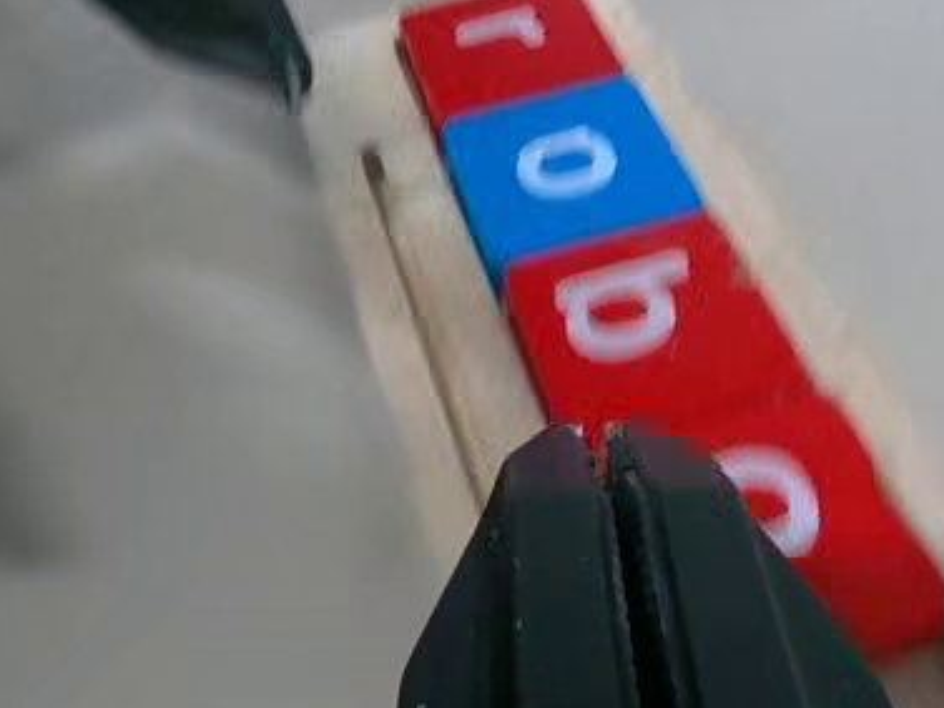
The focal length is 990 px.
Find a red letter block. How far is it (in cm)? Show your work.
Pixel: (641, 325)
Edge pixels: (529, 361), (764, 299)
Apparent size = sqrt((764 - 529)^2 + (361 - 299)^2) = 243 px
True size: about 3.1 cm
Depth = focal length * true size / apparent size = 990 * 3.1 / 243 = 12.6 cm
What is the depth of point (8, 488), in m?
0.130
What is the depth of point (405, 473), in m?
0.127
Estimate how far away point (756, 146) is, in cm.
15.3
